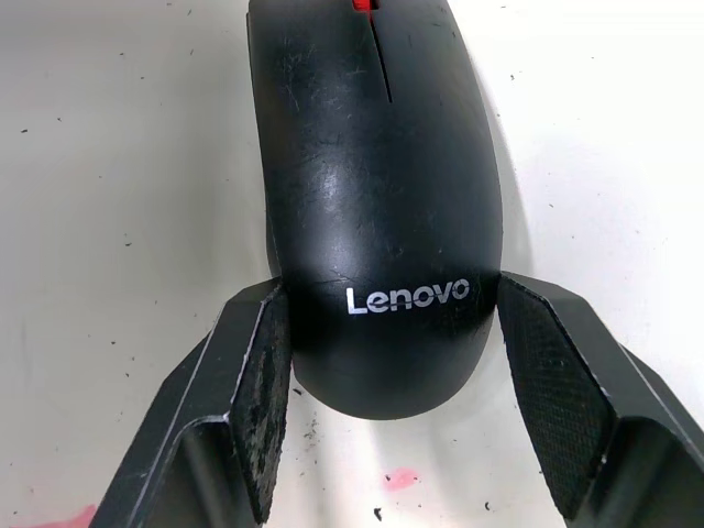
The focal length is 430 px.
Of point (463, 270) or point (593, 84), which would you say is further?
point (593, 84)

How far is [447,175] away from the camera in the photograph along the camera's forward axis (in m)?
0.092

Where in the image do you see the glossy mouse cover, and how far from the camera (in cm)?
(380, 197), 8.7 cm

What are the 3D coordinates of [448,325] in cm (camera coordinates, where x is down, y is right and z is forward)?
(1.3, 1.9, 8.7)

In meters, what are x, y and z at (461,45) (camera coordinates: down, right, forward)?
(-0.055, 0.028, 0.110)

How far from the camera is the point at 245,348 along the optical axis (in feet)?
0.214

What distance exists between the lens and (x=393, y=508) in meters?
0.117

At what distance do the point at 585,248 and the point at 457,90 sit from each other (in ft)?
0.230

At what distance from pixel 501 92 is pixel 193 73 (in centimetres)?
9.5

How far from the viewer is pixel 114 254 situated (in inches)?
4.58

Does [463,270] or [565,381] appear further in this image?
[463,270]

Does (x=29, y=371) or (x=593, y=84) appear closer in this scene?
(x=29, y=371)

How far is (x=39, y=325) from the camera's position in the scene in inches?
4.40

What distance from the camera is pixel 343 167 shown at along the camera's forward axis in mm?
88

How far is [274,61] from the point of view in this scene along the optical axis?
0.320 feet

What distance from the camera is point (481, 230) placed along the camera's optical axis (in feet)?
0.310

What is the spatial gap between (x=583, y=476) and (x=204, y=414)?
0.055m

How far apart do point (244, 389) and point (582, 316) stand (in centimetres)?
5.5
